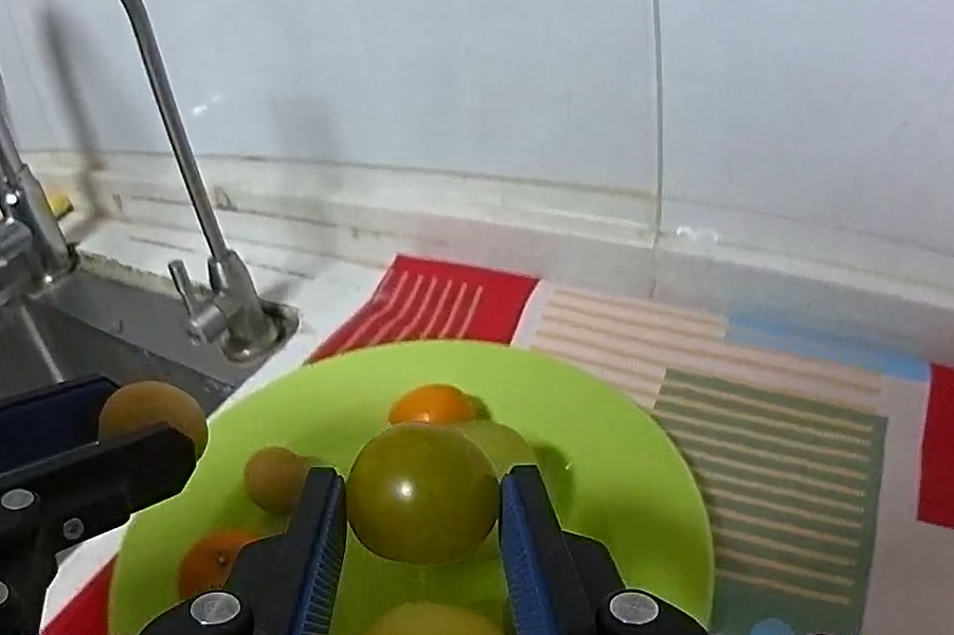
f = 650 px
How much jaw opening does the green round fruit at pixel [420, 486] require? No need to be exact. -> 3 cm wide.
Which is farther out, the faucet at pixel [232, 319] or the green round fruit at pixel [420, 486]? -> It would be the faucet.
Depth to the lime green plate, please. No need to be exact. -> It's 23 cm away.
